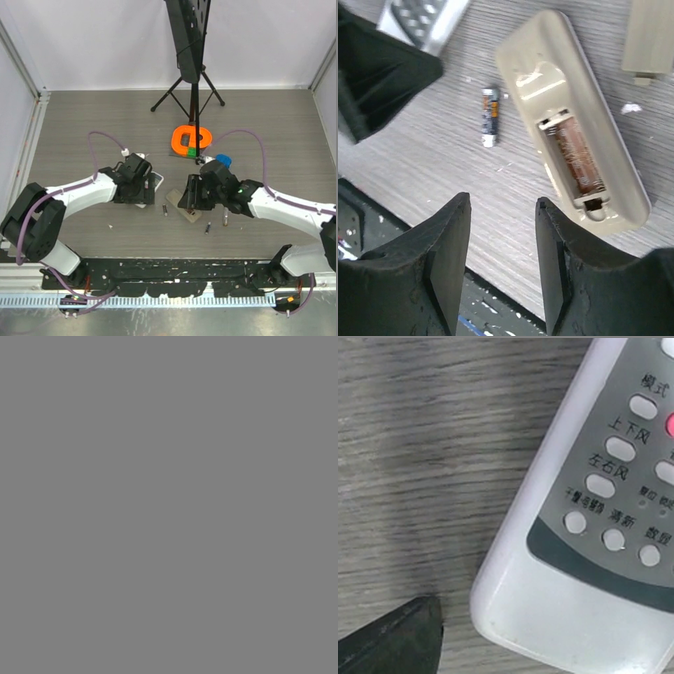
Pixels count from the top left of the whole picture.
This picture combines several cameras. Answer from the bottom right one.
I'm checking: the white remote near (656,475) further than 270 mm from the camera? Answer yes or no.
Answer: no
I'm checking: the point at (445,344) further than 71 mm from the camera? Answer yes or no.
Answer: yes
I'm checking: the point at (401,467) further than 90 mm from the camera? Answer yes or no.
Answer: yes
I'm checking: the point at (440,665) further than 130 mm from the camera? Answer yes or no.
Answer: yes
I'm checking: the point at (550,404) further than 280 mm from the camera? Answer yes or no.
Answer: no
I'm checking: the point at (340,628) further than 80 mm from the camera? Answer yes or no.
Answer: yes
